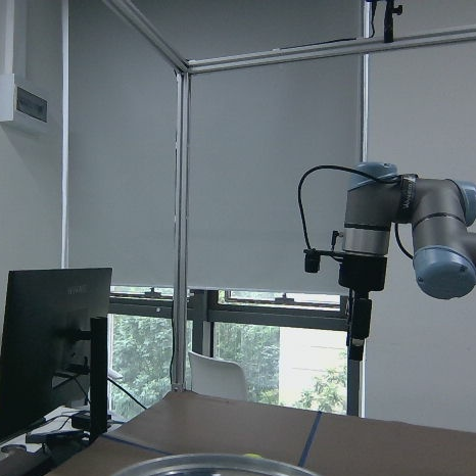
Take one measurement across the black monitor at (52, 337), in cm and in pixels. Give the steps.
Actual size ~ 31.4 cm
Edge pixels: (50, 411), (55, 270)
Size in pixels = sqrt((55 - 50)**2 + (411 - 270)**2) = 141 px
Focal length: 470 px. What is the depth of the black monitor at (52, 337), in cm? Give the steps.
Depth = focal length * actual size / size in pixels = 470 * 31.4 / 141 = 104.7 cm
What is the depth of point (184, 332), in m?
1.327
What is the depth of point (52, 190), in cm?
277.9
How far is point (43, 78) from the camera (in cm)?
269.7
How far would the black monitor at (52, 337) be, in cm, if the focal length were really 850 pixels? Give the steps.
Depth = focal length * actual size / size in pixels = 850 * 31.4 / 141 = 189.3 cm
